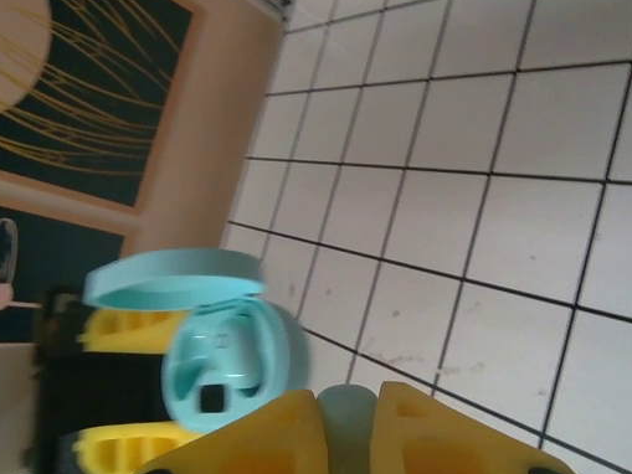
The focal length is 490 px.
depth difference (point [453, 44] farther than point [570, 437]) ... 16.2 centimeters
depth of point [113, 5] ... 67.6 centimeters
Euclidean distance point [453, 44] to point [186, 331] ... 45.4 centimeters
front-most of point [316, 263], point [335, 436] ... Point [335, 436]
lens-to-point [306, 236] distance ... 60.7 centimeters
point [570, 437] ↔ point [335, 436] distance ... 33.7 centimeters
